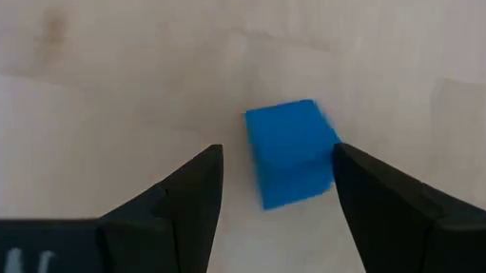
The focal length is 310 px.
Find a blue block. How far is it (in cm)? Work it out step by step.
Pixel: (294, 138)
Opposite edges: (287, 104), (306, 198)
Apparent size = √((306 - 287)² + (198 - 104)²) = 96 px
True size ≈ 3.6 cm
Distance = focal length × true size / apparent size = 310 × 3.6 / 96 = 11.6 cm
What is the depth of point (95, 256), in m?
0.04
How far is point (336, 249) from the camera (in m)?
0.12
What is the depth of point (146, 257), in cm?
4.7
